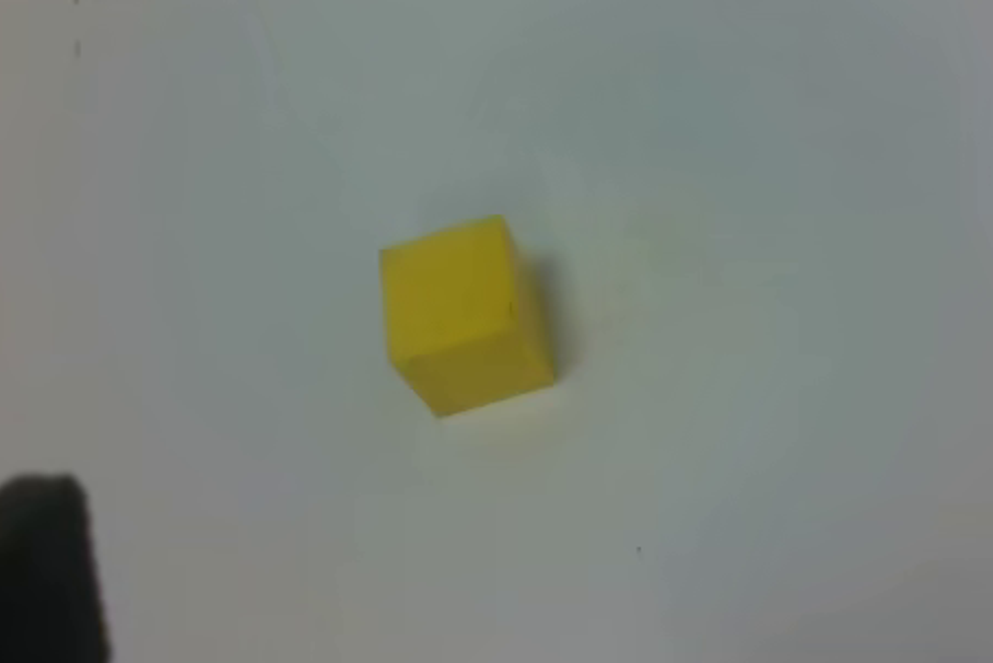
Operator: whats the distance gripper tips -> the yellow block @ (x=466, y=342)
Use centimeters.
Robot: 26.6 centimeters.
